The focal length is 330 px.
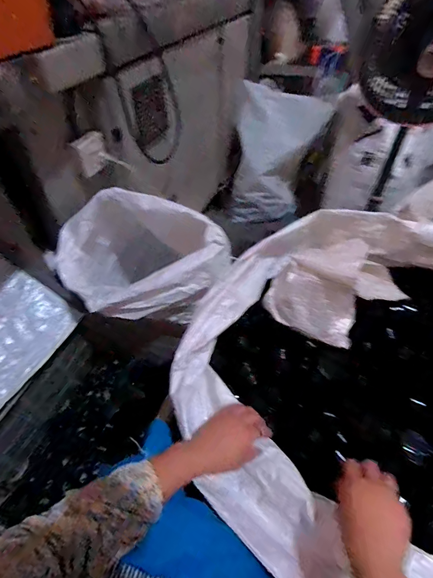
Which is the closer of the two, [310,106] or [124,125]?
[124,125]

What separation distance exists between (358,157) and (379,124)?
0.399 feet

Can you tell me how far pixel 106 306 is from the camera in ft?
2.395

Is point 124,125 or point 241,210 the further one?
point 241,210

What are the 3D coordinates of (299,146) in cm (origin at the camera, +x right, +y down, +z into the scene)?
(36.4, -62.6, 142.8)

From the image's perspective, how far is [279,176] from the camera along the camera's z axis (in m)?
1.515

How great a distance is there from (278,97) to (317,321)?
1.072m

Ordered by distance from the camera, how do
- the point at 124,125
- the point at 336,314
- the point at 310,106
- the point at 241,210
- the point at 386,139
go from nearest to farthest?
1. the point at 336,314
2. the point at 124,125
3. the point at 386,139
4. the point at 310,106
5. the point at 241,210

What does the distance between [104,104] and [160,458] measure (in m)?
0.776

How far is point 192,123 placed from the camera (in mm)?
1339

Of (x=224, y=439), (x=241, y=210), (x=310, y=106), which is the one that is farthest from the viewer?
(x=241, y=210)

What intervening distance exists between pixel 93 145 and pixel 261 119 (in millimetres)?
793

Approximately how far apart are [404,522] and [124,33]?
106.0 cm

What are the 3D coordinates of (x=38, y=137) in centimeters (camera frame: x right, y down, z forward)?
(-39.3, -33.5, 71.8)

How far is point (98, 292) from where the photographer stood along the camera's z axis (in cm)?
79.4

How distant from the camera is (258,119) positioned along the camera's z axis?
1.348 meters

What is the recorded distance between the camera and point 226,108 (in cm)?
133.3

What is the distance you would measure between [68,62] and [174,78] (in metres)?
0.665

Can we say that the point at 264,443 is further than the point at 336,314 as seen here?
No

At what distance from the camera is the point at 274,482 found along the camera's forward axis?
502 millimetres

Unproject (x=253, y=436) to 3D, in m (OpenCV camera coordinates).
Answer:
(0.057, 0.229, 0.504)

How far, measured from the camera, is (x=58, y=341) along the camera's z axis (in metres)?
0.900

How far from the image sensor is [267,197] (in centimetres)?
156.9
